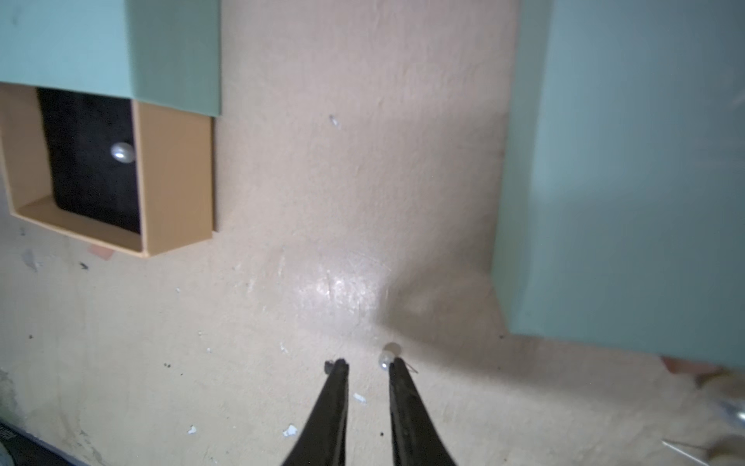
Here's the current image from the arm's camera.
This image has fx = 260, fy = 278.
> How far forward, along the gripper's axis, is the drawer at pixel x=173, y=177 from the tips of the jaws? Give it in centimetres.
4 cm
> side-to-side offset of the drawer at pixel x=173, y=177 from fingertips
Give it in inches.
left: 3 in
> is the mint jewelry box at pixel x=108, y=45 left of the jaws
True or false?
true
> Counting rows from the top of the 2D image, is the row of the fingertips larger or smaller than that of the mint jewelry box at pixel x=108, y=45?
larger
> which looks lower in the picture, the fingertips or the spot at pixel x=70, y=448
the spot at pixel x=70, y=448
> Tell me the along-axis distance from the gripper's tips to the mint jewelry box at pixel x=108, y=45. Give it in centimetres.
4 cm
